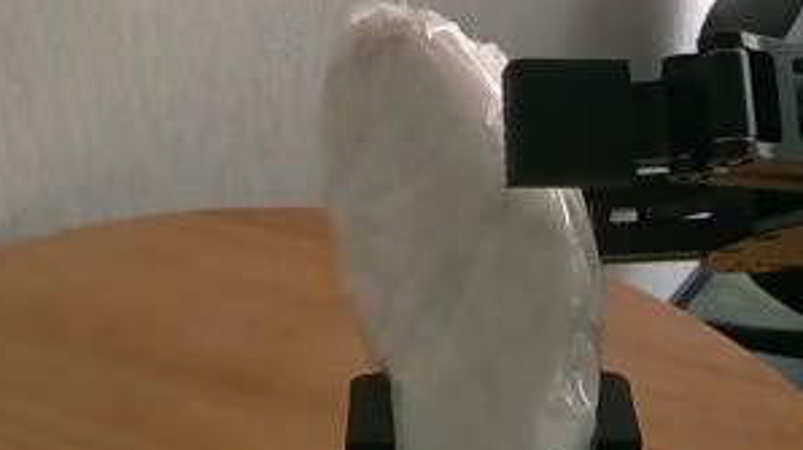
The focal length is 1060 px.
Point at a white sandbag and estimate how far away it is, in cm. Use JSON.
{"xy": [475, 281], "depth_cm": 16.6}
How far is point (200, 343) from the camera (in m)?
0.494
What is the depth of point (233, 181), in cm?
75.0
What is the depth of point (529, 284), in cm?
16.5
